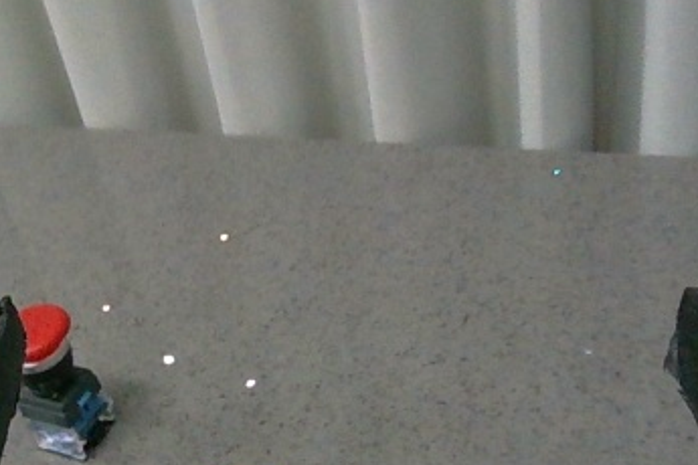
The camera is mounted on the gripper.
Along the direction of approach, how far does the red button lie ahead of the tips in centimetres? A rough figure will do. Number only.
22
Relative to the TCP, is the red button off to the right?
no
